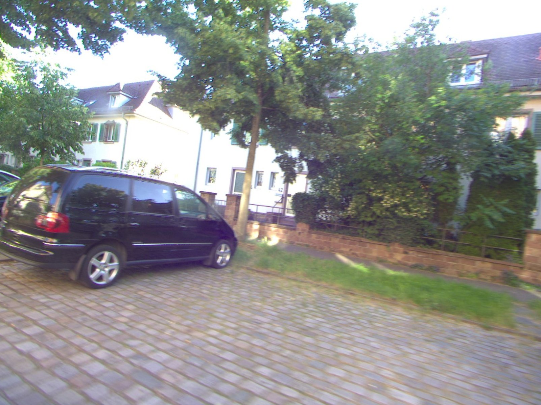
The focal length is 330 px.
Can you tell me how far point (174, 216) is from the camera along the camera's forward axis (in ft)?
19.2

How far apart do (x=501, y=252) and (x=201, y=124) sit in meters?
9.03

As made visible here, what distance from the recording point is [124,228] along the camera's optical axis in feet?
16.1

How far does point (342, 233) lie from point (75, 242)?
920 centimetres

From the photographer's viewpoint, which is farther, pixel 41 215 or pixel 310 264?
pixel 310 264

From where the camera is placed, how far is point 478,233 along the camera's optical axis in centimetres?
1000

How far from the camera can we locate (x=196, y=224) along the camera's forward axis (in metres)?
6.38

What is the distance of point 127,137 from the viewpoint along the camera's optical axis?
2385 centimetres

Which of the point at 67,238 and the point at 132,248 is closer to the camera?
the point at 67,238

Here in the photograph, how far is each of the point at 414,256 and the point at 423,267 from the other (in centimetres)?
48

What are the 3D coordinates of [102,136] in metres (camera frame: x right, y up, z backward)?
(-12.87, 4.91, -25.17)

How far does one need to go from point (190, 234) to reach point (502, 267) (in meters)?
8.64

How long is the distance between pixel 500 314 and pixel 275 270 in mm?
3987

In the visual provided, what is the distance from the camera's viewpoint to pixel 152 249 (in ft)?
18.0

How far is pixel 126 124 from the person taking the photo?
23.9 m

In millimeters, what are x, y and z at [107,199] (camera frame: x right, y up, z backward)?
(-2595, 41, -5200)

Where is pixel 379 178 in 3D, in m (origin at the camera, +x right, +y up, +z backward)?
(3.40, 0.72, -10.58)

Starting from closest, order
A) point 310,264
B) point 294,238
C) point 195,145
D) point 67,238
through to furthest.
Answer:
point 67,238
point 310,264
point 294,238
point 195,145

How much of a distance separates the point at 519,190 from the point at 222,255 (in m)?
8.61

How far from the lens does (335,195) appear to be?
37.5 feet

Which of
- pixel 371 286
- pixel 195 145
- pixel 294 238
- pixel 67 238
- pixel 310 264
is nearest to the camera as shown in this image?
pixel 67 238

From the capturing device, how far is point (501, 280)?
9463mm

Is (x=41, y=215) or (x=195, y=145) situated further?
(x=195, y=145)
